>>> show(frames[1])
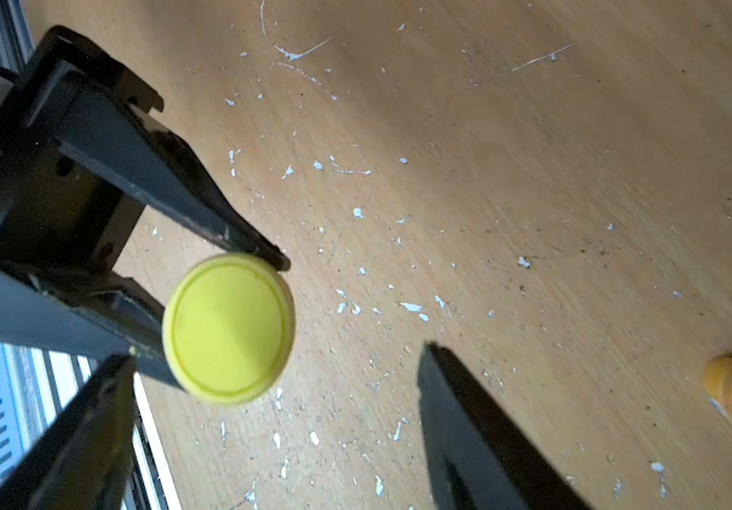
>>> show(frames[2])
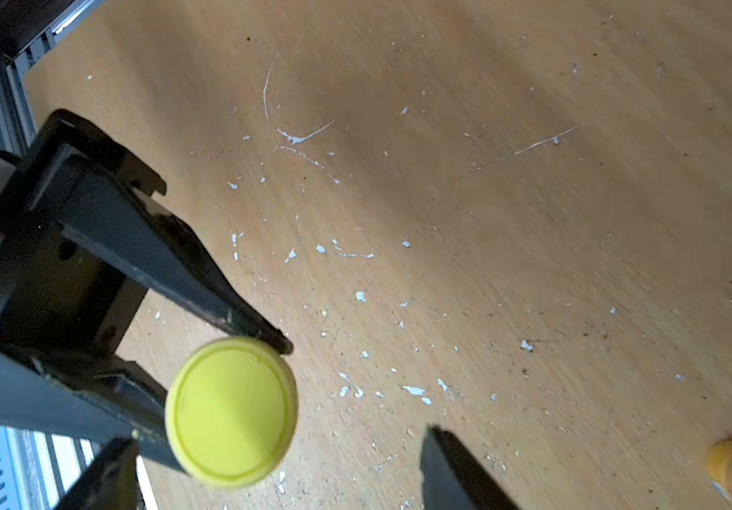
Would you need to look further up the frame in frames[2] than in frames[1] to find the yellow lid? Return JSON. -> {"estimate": "no"}
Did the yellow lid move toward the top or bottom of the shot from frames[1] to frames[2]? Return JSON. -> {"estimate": "bottom"}
